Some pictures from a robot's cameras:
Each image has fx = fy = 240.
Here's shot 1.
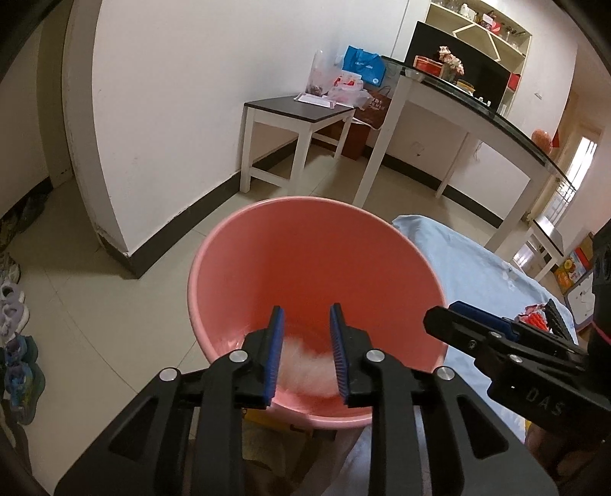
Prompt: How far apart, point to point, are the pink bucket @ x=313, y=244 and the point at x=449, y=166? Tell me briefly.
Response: I get 191.8 cm.

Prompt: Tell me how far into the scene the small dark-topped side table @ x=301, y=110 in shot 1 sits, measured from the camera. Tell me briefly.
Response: The small dark-topped side table @ x=301, y=110 in shot 1 sits about 87.0 cm away.

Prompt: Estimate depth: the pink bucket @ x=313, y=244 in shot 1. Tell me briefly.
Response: 28.0 cm from the camera.

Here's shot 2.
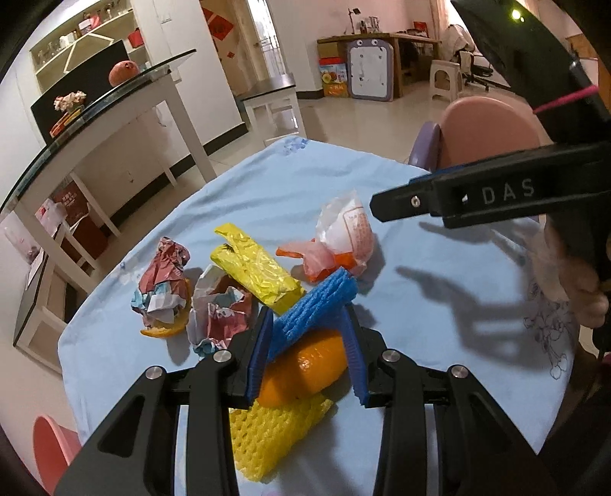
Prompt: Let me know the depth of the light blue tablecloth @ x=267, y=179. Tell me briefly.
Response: The depth is 28.2 cm.

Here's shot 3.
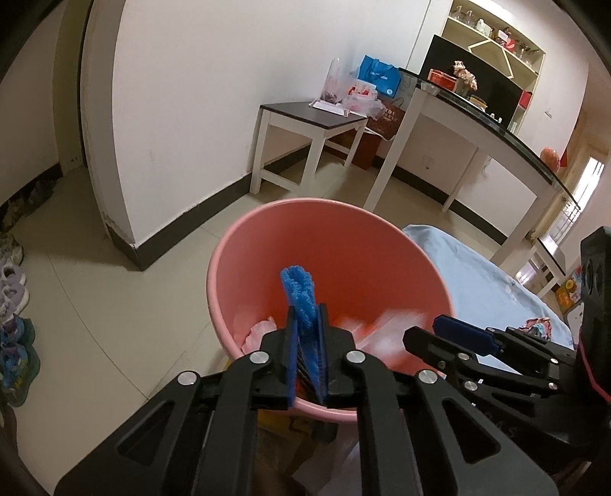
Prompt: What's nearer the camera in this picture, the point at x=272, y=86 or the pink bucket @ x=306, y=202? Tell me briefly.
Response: Should be the pink bucket @ x=306, y=202.

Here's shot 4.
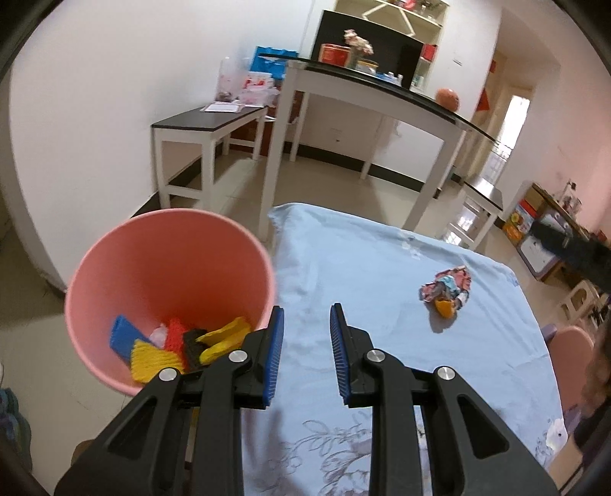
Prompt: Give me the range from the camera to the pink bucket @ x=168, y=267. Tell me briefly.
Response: 28.7 cm or so.

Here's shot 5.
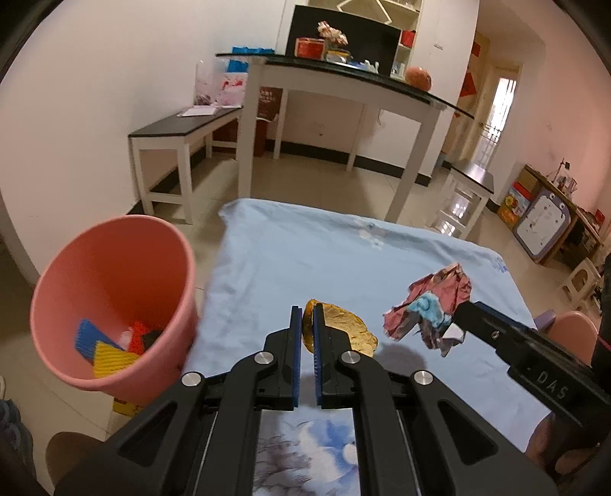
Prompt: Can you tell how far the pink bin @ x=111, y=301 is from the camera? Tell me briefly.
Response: Close to 26.7 cm.

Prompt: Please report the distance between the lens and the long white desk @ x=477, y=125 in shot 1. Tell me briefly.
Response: Approximately 52.3 cm.

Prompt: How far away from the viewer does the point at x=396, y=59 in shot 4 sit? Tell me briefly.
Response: Depth: 109.7 cm.

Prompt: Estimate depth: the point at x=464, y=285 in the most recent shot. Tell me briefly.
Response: 16.1 cm or so.

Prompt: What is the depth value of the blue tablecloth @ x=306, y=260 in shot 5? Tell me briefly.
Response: 29.4 cm, roughly.

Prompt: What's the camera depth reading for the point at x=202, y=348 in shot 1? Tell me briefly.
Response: Looks like 12.5 cm.

